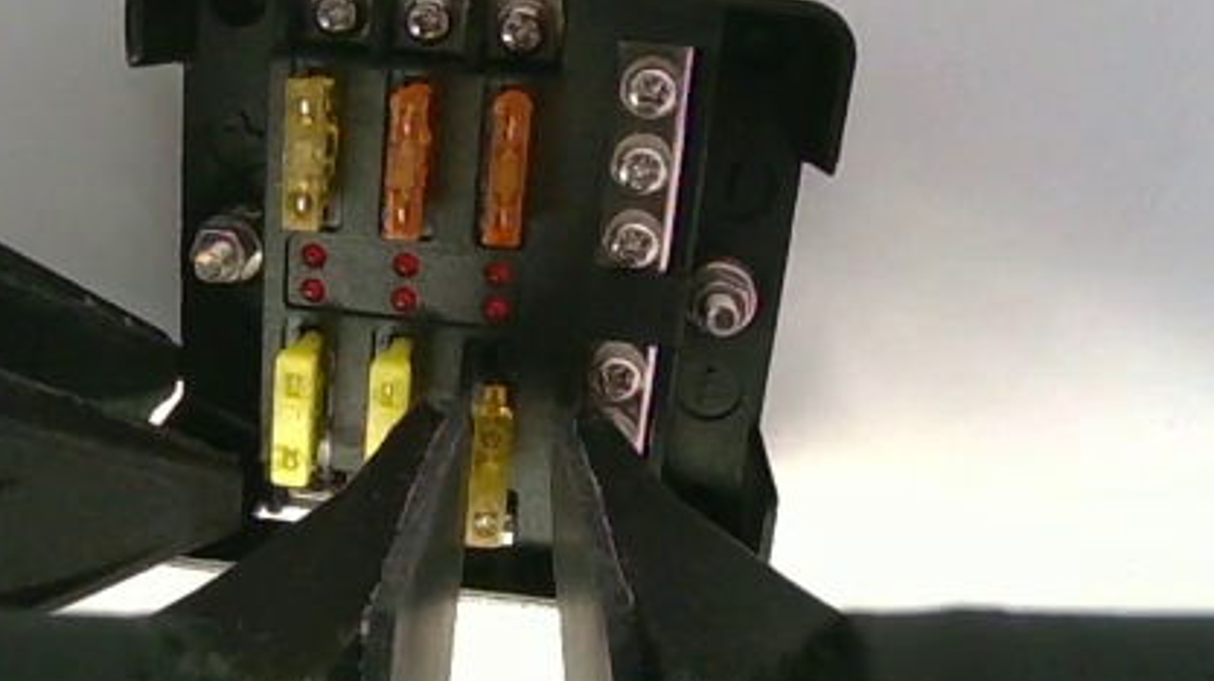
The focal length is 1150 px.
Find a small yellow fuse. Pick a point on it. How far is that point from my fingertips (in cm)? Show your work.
Where the fingertips would meet: at (485, 425), depth ~ 14.9 cm
Small yellow fuse: at (493, 423), depth ~ 15.5 cm
Ahead = object depth - fingertip depth = 15.5 - 14.9 = 0.6 cm
Right of the fingertips ~ 0.1 cm
Down from the fingertips ~ 0.0 cm
Distance = sqrt(ahead**2 + right**2 + down**2) = sqrt(0.6**2 + 0.1**2 + 0.0**2) = 0.6 cm
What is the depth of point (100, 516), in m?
0.137
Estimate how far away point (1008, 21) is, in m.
0.163
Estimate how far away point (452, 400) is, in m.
0.141
